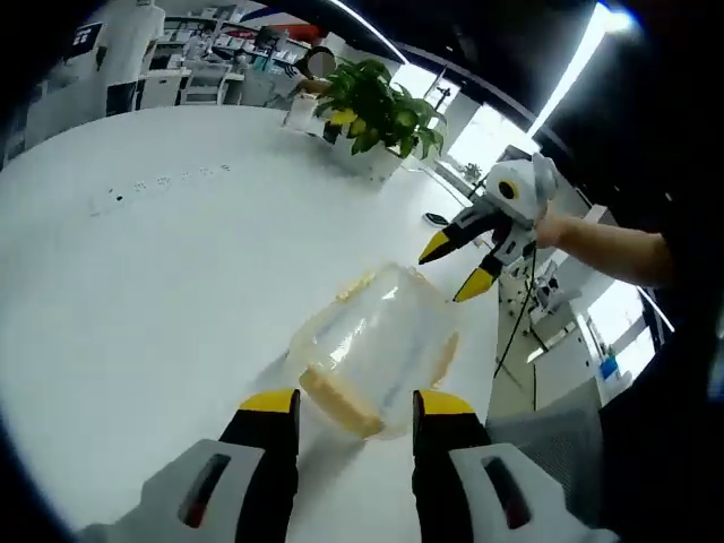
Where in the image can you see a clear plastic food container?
(373, 345)

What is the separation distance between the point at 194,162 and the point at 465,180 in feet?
13.003

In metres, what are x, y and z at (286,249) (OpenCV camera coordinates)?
(-0.094, -0.040, 0.305)

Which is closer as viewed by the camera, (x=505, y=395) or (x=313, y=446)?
(x=313, y=446)

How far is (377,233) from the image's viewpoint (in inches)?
17.93

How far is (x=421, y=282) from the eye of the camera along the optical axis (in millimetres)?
267

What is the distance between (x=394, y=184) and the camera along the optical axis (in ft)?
2.484

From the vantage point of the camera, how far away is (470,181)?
340.8cm

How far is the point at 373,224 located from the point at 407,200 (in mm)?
299

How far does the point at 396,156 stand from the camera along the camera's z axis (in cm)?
57.3

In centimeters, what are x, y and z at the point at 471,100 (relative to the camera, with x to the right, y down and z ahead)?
(251.0, -399.1, 375.9)

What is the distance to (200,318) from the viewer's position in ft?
0.610

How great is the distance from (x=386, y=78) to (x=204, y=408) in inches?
29.18

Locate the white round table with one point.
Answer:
[136,283]

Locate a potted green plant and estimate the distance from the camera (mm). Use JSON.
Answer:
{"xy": [379, 111], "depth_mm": 479}

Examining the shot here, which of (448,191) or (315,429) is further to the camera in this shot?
(448,191)

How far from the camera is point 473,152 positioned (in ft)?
13.990

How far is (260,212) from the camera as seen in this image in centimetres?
32.8

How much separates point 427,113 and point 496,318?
0.536m

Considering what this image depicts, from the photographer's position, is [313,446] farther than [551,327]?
No
